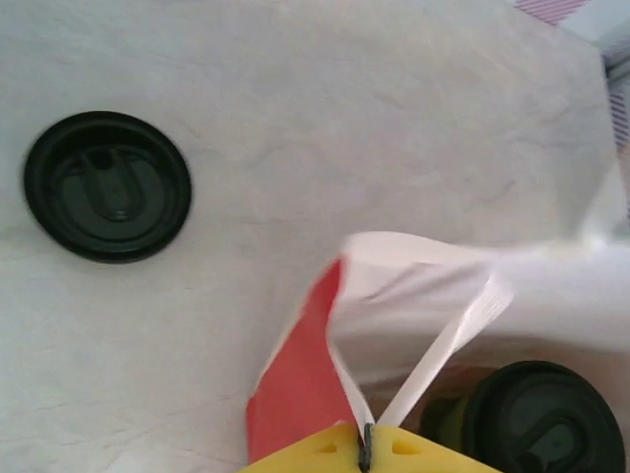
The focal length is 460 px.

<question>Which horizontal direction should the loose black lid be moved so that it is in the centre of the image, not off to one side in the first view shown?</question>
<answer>right</answer>
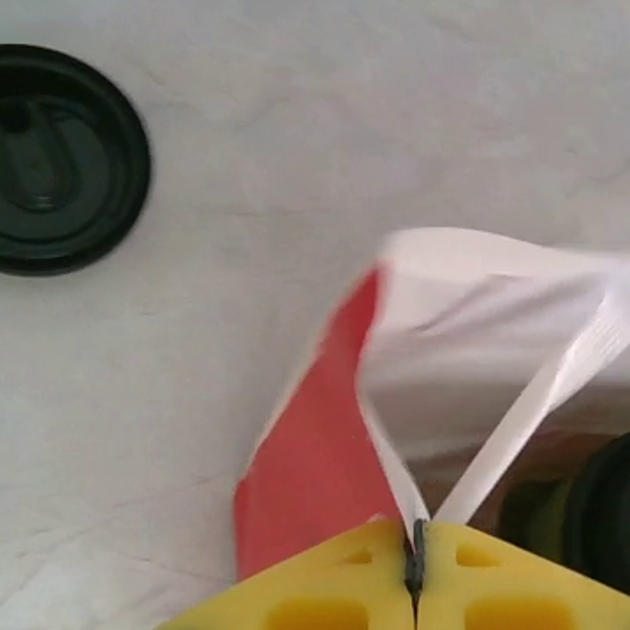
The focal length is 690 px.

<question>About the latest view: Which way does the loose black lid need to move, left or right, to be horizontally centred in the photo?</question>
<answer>right</answer>
